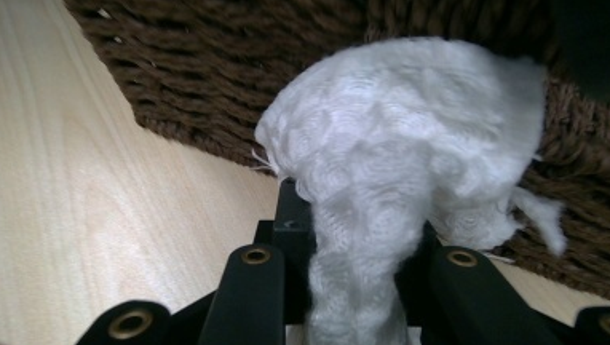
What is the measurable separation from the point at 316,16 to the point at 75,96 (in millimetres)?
141

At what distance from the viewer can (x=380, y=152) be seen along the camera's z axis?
0.229ft

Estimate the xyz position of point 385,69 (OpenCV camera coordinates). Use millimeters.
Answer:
(16, -20, 68)

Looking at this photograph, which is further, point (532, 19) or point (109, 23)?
point (109, 23)

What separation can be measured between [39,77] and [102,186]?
0.235 ft

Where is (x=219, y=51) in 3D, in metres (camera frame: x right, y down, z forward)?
(-0.025, -0.036, 0.103)

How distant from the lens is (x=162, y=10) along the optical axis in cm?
9.5

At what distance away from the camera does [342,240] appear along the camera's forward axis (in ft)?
0.24

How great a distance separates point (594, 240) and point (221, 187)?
140mm

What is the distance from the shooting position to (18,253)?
13.1cm

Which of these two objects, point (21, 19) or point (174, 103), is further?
point (21, 19)

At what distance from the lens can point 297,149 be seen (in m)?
0.08

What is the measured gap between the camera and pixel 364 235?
0.07 metres

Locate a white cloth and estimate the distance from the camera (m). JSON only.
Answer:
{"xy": [414, 152], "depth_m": 0.069}

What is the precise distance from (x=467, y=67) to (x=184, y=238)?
11.9 centimetres

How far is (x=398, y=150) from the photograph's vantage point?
69 millimetres

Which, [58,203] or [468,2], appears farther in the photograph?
[58,203]

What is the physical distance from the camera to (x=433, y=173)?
2.74 inches
